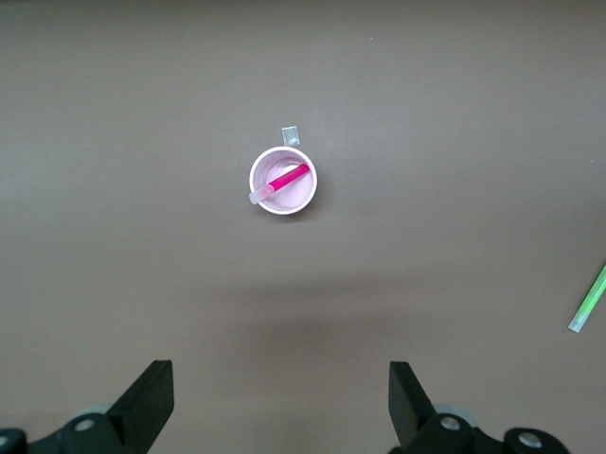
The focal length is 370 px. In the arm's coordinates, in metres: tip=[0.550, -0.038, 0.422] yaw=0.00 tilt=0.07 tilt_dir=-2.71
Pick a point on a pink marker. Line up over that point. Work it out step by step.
Pink marker: at (289, 177)
Spot straight below the gripper: (316, 239)
Gap right in the image ~ -0.035 m
Gap up in the image ~ 0.097 m
Image right, in the arm's axes = (cos(yaw), sin(yaw)) = (cos(0.00), sin(0.00)) = (1.000, 0.000)
Image up, in the arm's axes = (-sin(yaw), cos(yaw)) = (0.000, 1.000)
Move = gap right * image right + gap up * image up = -0.035 * (1.000, 0.000) + 0.097 * (0.000, 1.000) = (-0.035, 0.097) m
Target = tip + move = (0.550, -0.038) + (-0.035, 0.097) = (0.515, 0.059) m
Length of the move = sqrt((-0.035)**2 + 0.097**2) = 0.103 m
Lined up before the move (within 0.02 m)? 0.103 >= 0.02, so no
